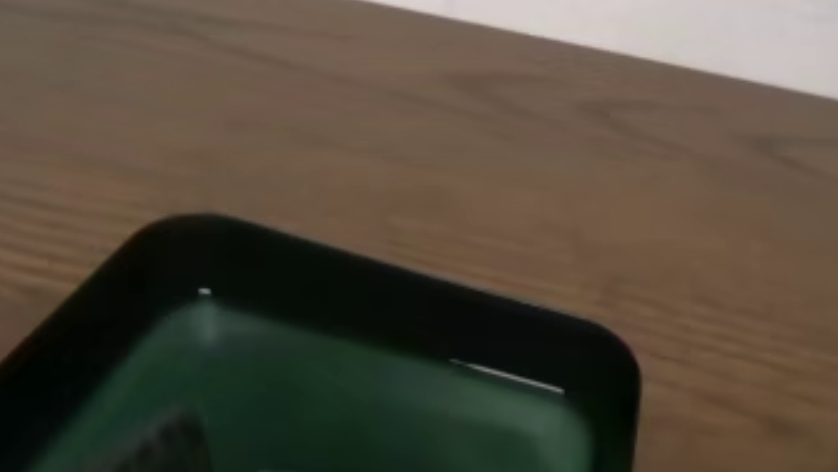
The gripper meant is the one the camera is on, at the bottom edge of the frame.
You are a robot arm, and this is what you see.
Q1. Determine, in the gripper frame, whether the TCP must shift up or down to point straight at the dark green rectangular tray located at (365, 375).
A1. down

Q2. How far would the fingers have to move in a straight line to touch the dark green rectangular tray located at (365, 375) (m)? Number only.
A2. 0.220

